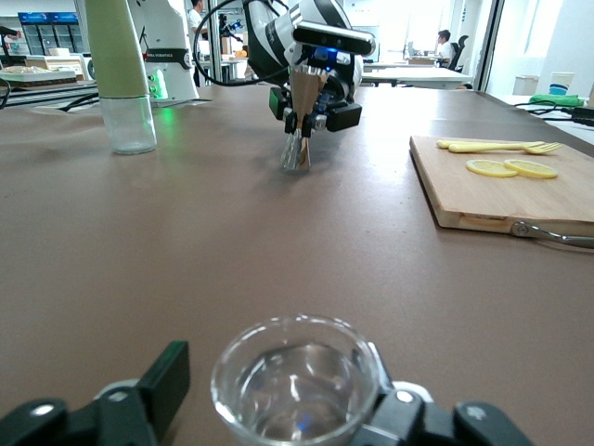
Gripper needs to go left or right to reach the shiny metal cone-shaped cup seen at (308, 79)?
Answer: Right.
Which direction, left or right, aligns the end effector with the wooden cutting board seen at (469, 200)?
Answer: Right.
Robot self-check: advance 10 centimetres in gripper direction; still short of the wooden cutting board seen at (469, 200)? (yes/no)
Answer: Yes.
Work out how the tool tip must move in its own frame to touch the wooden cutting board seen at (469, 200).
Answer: Right 173 millimetres, up 62 millimetres, forward 182 millimetres.
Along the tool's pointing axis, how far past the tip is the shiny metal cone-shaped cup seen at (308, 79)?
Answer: Approximately 271 millimetres.
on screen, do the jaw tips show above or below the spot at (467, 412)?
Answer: Above.
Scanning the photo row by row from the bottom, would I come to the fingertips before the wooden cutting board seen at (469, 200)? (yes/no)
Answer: Yes.
